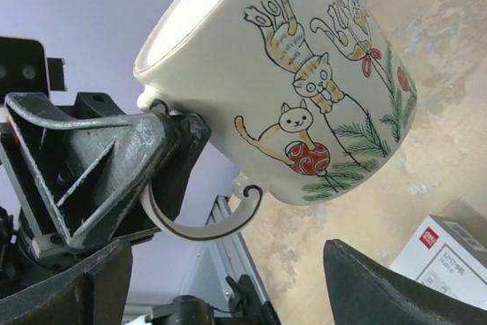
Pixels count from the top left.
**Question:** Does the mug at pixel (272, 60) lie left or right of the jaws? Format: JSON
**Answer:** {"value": "right"}

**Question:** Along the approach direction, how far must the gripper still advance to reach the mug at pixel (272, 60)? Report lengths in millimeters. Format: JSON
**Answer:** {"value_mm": 55}

